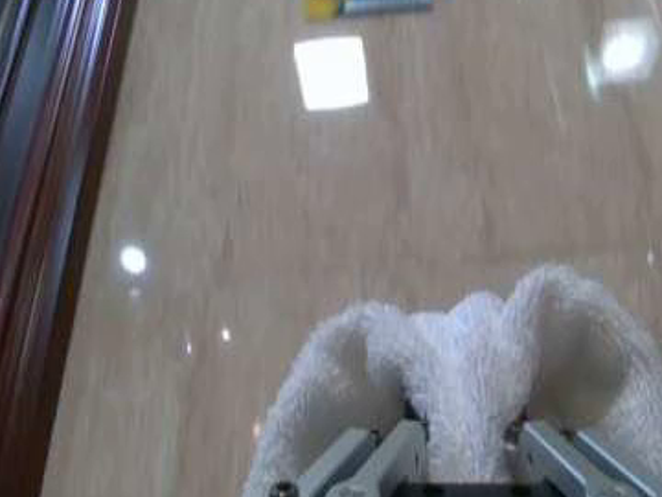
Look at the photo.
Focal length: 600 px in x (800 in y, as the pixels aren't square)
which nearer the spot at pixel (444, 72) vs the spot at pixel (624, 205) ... the spot at pixel (624, 205)
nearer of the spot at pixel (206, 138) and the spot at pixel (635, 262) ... the spot at pixel (635, 262)
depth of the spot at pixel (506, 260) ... 42.5 cm
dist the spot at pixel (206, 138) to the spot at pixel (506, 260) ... 25.6 cm
